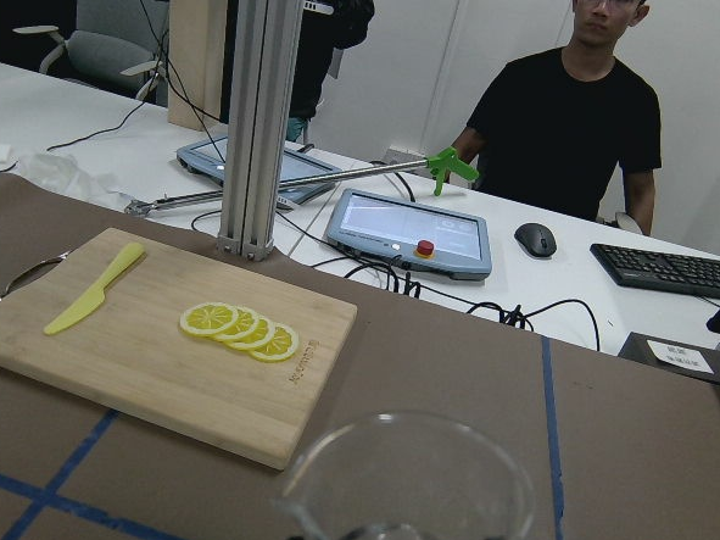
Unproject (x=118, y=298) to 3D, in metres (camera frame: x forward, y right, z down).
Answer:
(0.593, -0.255, 0.030)

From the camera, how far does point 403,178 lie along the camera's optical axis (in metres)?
1.301

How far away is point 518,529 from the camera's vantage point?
18.0cm

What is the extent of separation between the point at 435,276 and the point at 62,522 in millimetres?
695

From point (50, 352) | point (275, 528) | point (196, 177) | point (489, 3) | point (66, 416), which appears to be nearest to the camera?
point (275, 528)

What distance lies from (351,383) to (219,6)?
3.346ft

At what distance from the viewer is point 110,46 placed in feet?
7.637

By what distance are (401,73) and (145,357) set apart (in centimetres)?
219.1

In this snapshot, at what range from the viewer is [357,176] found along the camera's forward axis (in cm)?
114.5

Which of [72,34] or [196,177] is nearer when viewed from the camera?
[196,177]

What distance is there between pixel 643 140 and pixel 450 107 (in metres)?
1.025

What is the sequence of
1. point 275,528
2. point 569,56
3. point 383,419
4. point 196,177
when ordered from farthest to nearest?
1. point 569,56
2. point 196,177
3. point 275,528
4. point 383,419

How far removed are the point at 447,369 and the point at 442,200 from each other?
0.703 m

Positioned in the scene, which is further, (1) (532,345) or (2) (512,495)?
(1) (532,345)

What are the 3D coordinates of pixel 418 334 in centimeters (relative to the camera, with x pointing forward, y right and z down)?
(67.1, 6.9, 7.7)

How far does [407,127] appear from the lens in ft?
8.447

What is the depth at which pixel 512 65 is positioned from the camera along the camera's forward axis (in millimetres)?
1671

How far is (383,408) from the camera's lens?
1.820 ft

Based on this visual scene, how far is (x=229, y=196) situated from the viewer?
685mm

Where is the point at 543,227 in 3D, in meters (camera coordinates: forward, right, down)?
(1.176, 0.383, -0.089)

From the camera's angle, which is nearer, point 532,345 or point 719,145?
point 532,345

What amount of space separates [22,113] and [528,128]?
1.318 meters

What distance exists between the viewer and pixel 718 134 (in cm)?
232.0
